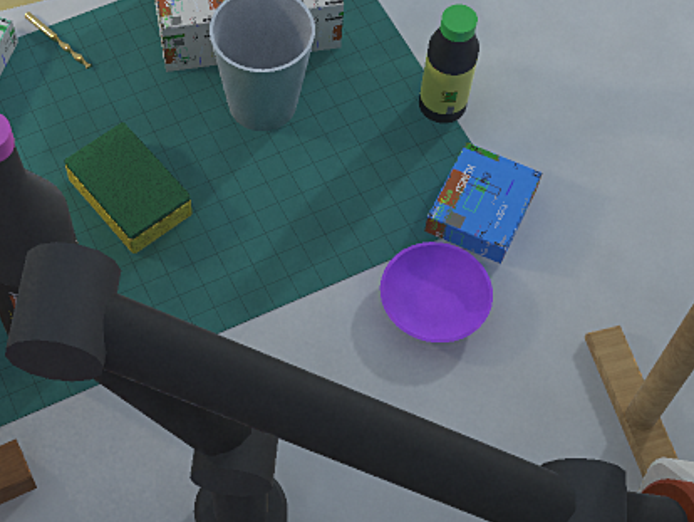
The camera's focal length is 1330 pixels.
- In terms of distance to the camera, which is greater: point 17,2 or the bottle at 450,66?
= point 17,2
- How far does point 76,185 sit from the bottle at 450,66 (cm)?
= 34.5
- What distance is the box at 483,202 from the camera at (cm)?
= 115.9
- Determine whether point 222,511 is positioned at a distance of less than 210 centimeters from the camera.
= Yes.
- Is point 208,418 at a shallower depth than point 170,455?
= Yes.
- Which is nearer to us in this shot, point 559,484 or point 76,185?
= point 559,484
